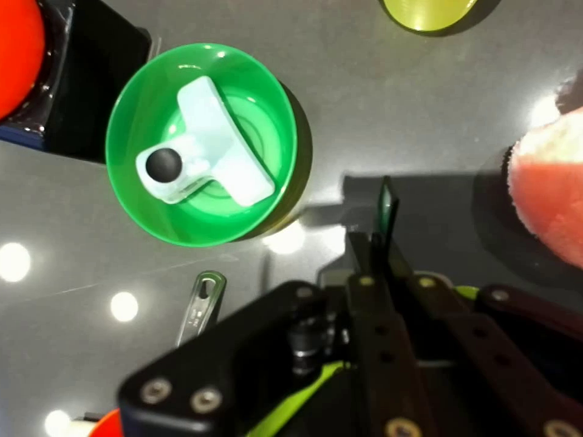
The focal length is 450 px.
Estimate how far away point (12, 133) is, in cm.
25.6
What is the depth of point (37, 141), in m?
0.255
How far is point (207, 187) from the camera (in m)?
0.307
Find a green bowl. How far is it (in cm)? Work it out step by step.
Pixel: (208, 227)
Opposite edges: (106, 163), (308, 124)
Size in pixels = sqrt((308 - 106)^2 + (163 - 124)^2) = 206 px
Actual size: about 13.2 cm
Distance = focal length * actual size / size in pixels = 450 * 13.2 / 206 = 28.8 cm
